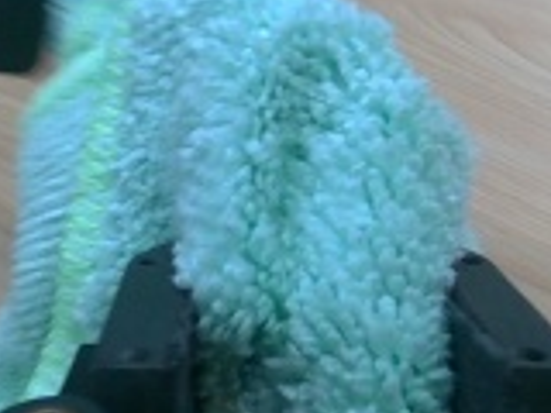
The distance between the lens and the point at (180, 146) is 103 mm.
The distance between the camera and the fluffy green terry cloth near (294, 273) comes out to 90 mm.
Between the point at (180, 146) and the fluffy green terry cloth near (294, 273), the distance is 26 mm.
From where the picture was taken, the point at (328, 104) is about 99 mm away.
